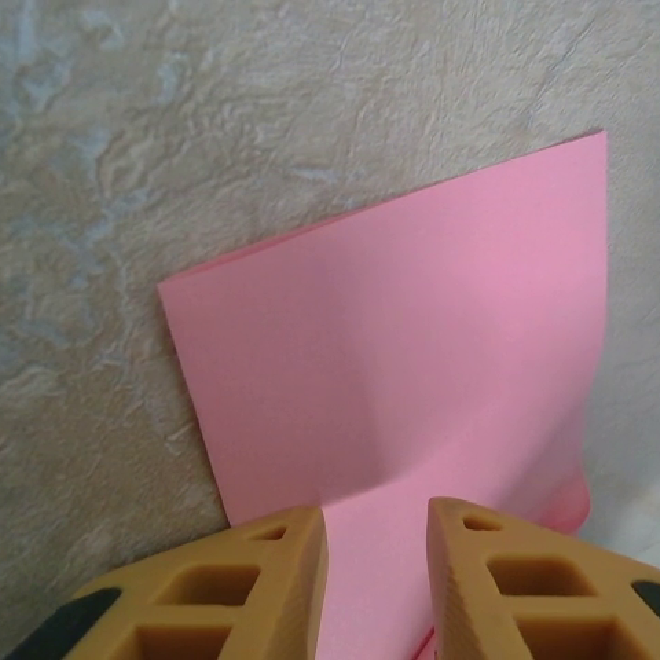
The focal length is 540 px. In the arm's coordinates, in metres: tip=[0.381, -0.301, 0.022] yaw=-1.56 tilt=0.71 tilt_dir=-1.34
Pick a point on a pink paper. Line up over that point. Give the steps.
Pink paper: pixel (389, 356)
Going straight down, the gripper lands at: (350, 507)
Gap right in the picture ≈ 0.007 m
Gap up in the picture ≈ 0.028 m
Picture right, in the arm's axes = (cos(yaw), sin(yaw)) = (cos(-1.56), sin(-1.56)) = (0.011, -1.000)
Picture up, in the arm's axes = (-sin(yaw), cos(yaw)) = (1.000, 0.011)
Move = gap right × picture right + gap up × picture up = 0.007 × (0.011, -1.000) + 0.028 × (1.000, 0.011) = (0.028, -0.007) m
Target = tip + move = (0.381, -0.301) + (0.028, -0.007) = (0.409, -0.308) m
Distance to move = √(0.028² + (-0.007)²) = 0.029 m
Lined up already (within 0.02 m)? 0.029 ≥ 0.02, so no
